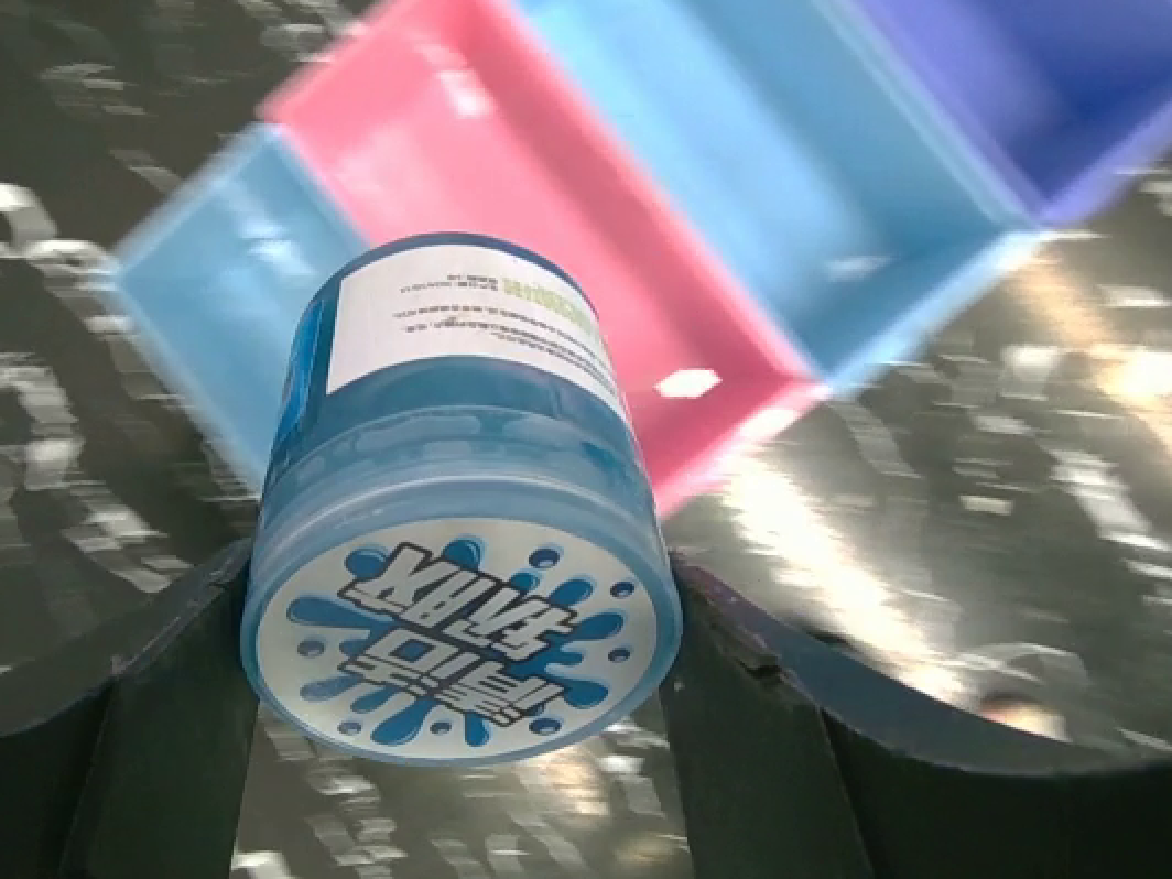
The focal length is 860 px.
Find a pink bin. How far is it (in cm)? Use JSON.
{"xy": [532, 164], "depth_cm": 31.8}
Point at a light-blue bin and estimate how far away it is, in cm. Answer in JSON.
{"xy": [214, 287], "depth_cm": 31.7}
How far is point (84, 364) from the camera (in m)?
0.338
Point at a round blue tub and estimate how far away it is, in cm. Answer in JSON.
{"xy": [459, 494], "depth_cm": 10.2}
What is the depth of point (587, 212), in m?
0.317
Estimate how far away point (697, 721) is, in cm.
11.6
